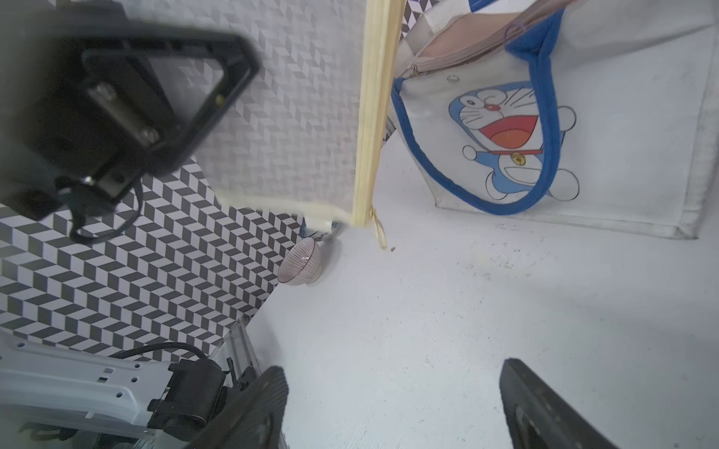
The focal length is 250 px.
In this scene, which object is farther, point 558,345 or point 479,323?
point 479,323

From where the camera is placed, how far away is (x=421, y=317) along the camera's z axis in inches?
13.75

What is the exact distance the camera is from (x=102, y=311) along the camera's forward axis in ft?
1.592

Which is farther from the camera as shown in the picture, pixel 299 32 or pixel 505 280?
pixel 505 280

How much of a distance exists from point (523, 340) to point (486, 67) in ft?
0.813

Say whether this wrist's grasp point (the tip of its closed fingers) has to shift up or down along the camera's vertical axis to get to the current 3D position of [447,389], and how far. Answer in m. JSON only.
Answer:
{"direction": "down", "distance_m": 0.109}

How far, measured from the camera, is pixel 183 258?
0.546 m

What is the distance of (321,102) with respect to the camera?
0.484 feet

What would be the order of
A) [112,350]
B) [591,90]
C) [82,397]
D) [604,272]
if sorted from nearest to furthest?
[591,90] < [604,272] < [82,397] < [112,350]

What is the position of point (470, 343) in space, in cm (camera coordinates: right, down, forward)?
(10.8, 11.8, 29.3)

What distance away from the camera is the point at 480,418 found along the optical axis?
246 millimetres

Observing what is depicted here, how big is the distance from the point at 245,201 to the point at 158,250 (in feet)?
1.629

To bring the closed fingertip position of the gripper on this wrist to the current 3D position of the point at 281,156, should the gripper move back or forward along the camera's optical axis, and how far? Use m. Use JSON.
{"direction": "forward", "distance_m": 0.068}

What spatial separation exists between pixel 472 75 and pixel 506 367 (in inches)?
8.60

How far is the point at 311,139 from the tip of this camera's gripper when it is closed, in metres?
0.134

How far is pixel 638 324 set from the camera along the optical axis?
22.1 centimetres

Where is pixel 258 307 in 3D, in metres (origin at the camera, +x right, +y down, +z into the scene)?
(-0.318, 0.182, 0.668)

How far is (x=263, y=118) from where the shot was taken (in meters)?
0.148

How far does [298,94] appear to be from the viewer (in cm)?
14.5

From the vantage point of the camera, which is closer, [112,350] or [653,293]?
[653,293]

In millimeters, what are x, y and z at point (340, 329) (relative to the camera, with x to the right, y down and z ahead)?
(-62, 150, 422)

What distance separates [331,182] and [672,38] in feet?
0.753

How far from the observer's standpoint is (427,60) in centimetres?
23.7

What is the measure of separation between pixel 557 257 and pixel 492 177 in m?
0.116

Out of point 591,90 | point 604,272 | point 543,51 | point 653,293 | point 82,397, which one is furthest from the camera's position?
point 82,397

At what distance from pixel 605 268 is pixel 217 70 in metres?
0.363

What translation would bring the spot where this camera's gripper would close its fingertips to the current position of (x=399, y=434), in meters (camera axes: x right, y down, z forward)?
(0.019, 0.156, 0.183)
